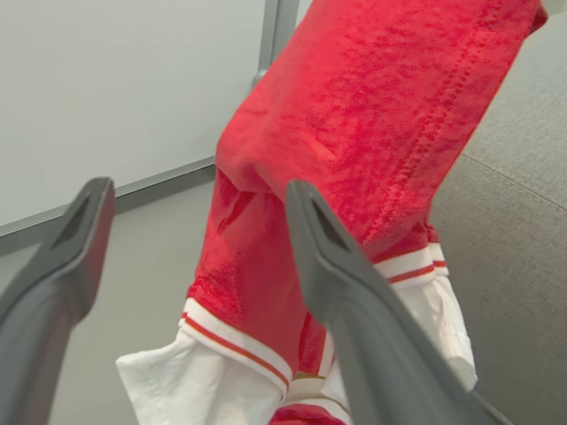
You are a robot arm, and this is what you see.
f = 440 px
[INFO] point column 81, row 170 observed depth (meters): 0.622
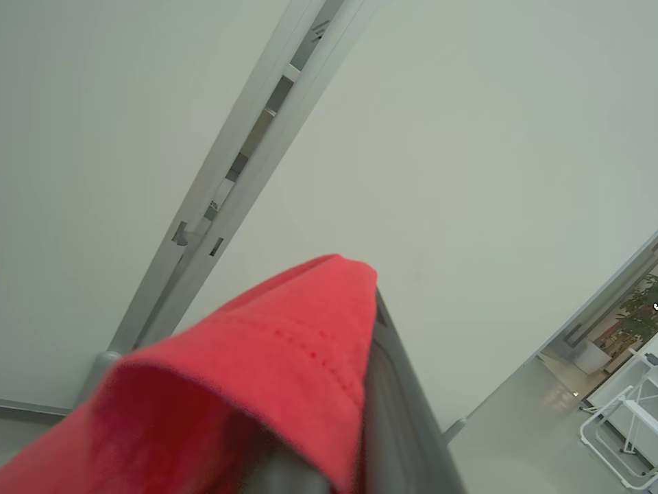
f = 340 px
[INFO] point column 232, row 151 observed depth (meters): 0.463
